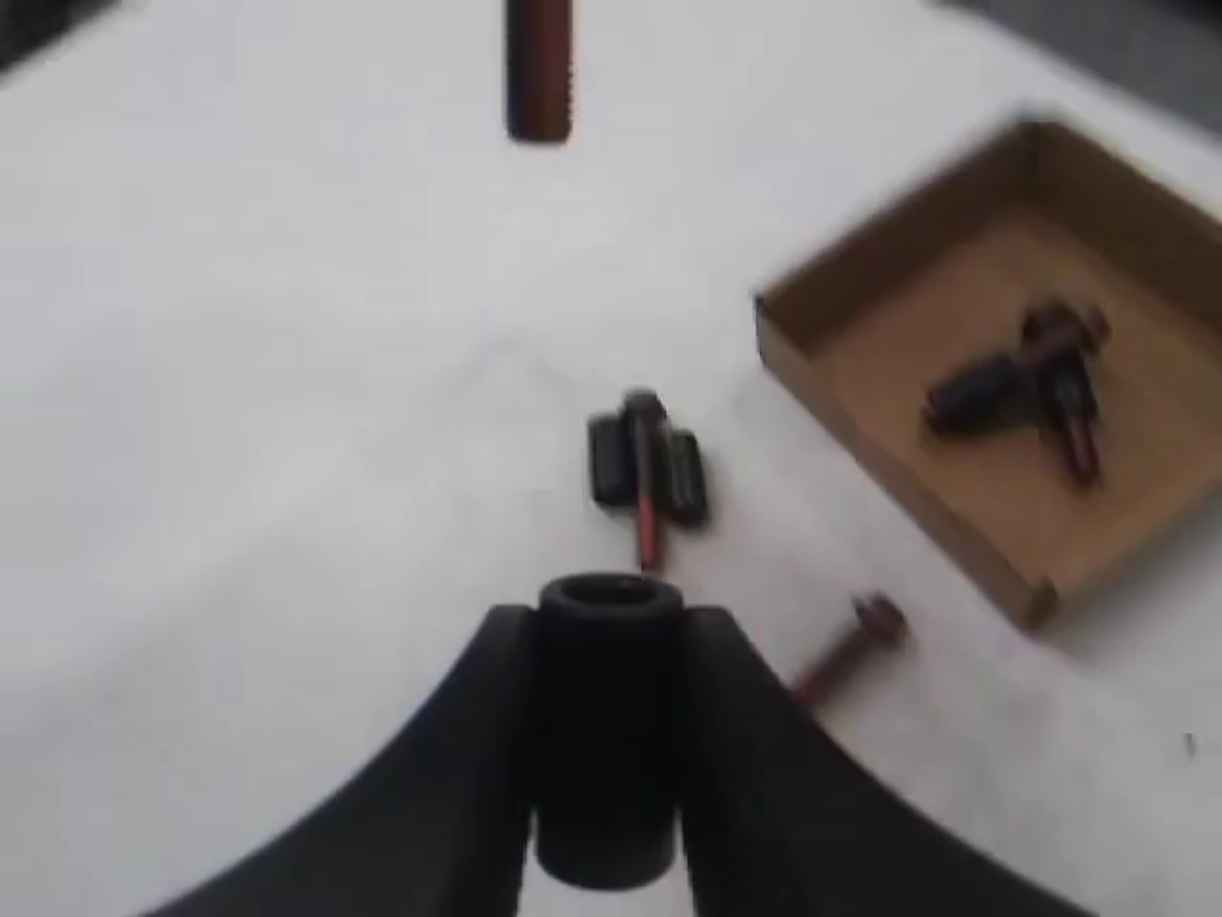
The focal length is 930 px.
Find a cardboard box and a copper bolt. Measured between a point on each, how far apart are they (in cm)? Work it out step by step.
Cardboard box: at (1041, 214), depth ≈ 42.9 cm
Copper bolt: at (881, 629), depth ≈ 33.6 cm
Difference across the image ≈ 19.5 cm
Depth difference = 42.9 − 33.6 = 9.3 cm
Distance = √(difference across the image² + depth difference²) = √(19.5² + 9.3²) = 21.6 cm
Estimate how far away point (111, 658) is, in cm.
38.2
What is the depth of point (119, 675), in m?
0.377
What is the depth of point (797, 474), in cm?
38.0
